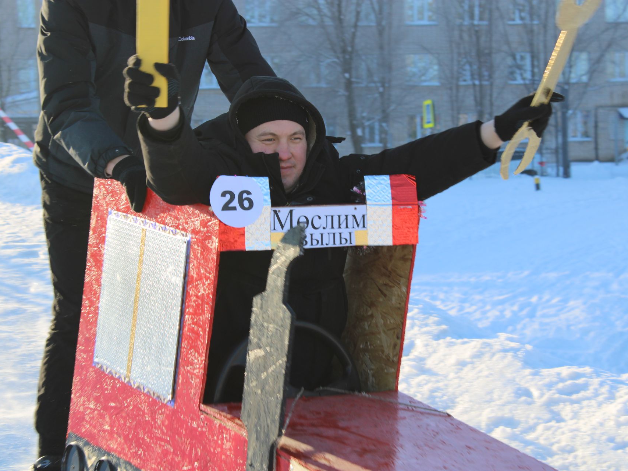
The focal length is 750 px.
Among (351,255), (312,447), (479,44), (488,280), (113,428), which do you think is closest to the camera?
(312,447)

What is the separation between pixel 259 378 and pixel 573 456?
167 centimetres

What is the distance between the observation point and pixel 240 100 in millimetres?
2147

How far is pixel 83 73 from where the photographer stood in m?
2.20

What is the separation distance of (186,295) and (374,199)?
0.53 m

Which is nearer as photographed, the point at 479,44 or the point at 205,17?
the point at 205,17

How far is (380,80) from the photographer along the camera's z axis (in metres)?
24.1

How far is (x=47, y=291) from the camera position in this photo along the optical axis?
5084mm

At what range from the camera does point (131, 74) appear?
1.61 m

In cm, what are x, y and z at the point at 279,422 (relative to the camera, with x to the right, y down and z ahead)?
(-7, 36, 142)

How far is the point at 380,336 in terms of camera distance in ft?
7.34

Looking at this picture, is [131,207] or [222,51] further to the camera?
[222,51]

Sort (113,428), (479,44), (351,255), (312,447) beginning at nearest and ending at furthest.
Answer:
(312,447), (113,428), (351,255), (479,44)

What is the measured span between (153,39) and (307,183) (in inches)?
27.9

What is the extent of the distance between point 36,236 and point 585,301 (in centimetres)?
504

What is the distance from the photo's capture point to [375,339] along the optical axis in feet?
7.40

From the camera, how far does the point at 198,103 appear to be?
1218 inches

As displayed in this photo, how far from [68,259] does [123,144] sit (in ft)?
1.54

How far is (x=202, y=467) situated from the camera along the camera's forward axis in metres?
1.68

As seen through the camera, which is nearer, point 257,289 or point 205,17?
point 257,289

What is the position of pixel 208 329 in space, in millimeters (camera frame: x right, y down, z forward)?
(-243, 217, 1725)

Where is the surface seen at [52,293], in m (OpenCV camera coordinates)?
(-1.79, 0.39, 5.13)

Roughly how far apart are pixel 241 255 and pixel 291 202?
8.7 inches
